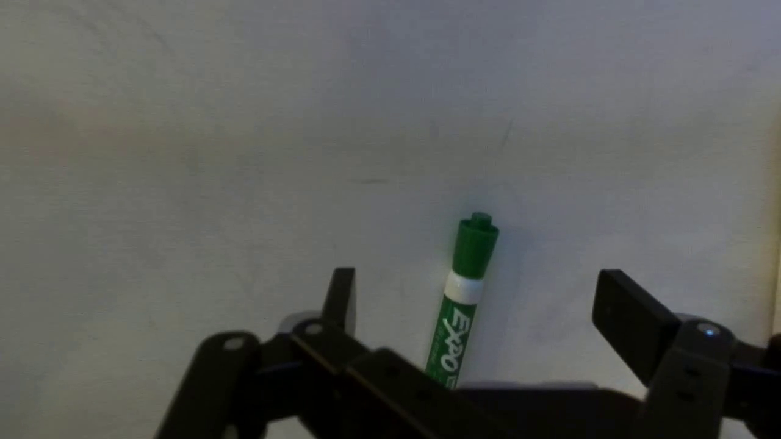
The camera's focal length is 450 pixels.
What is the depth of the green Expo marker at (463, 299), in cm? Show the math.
Real size ≈ 1.5 cm
Endpoints: (444, 294), (477, 303)
Size in pixels = √((477 − 444)² + (303 − 294)²) = 34 px
Distance from the camera = focal length × real size ÷ size in pixels = 450 × 1.5 ÷ 34 = 19.9 cm
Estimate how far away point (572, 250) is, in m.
0.223
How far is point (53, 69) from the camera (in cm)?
17.1
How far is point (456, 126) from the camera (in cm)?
19.6
